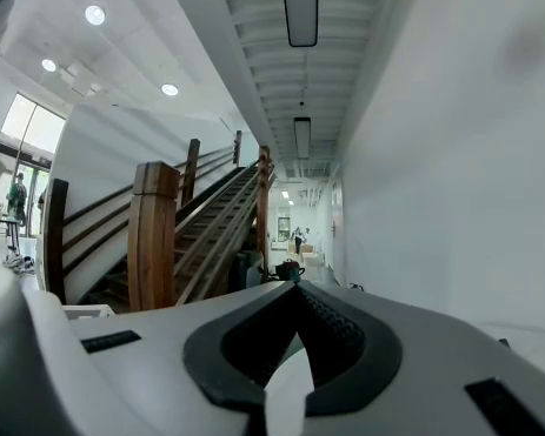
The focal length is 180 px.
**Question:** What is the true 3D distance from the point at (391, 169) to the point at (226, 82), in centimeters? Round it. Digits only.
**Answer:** 167

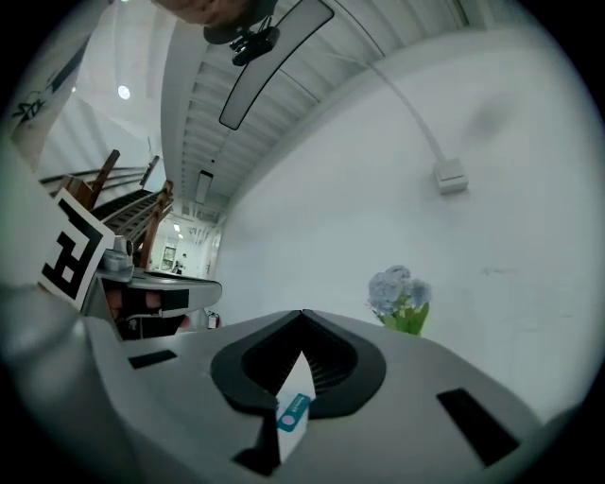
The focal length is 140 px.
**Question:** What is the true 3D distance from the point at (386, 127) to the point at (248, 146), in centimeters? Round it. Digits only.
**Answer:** 169

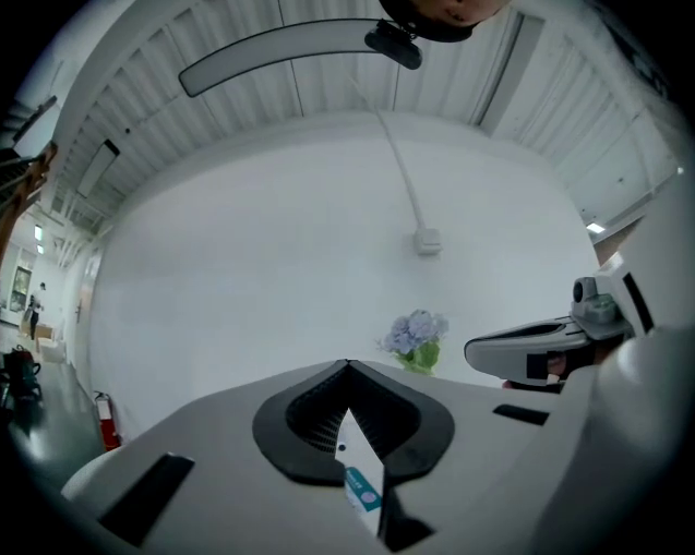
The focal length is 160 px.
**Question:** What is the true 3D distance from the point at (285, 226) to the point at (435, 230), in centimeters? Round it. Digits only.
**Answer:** 58

